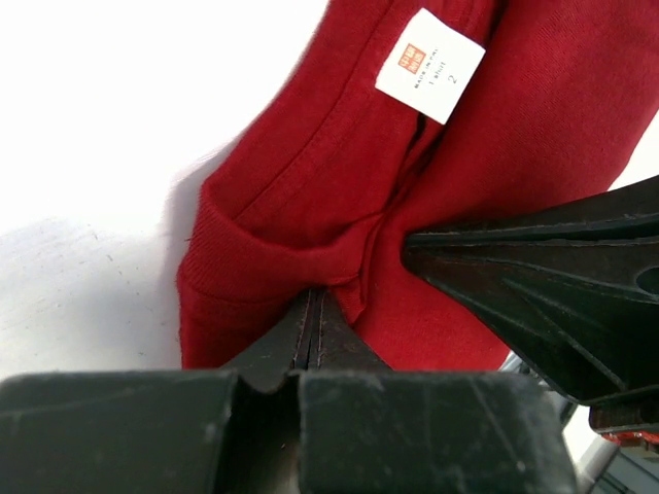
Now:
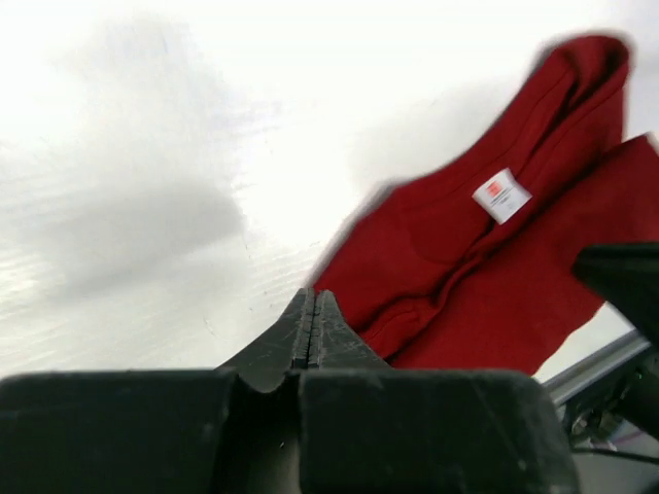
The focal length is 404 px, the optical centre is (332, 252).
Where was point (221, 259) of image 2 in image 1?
[78, 290]
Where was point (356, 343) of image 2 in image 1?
on the gripper
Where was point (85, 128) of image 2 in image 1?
out of view
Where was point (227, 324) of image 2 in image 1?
hidden
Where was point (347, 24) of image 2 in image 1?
out of view
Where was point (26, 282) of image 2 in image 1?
out of view
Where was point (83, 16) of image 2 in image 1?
out of view
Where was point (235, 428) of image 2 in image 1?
on the gripper
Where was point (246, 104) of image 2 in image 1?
out of view
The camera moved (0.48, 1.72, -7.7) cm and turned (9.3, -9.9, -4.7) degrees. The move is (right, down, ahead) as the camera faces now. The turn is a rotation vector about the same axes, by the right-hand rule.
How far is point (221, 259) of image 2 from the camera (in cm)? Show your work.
In image 1: (78, 290)
Lens distortion: small
Without the rotation = (78, 290) rotated by (-9.3, 9.9, 4.7) degrees = (157, 334)
Parallax in y = 334 - 259 = 75 px
Pixels from centre = 334 - 252 = 82 px
Depth = (focal length * move down - pixels from centre * move ahead) / parallax = (404 * 1.72 - 82 * (-7.7)) / 75 = (694.88 - (-631.4)) / 75 = 1326.28 / 75 = 17.7 cm
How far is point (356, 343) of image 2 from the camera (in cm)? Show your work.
In image 1: it moves with the camera, so can't triangulate
Depth: about 9.3 cm
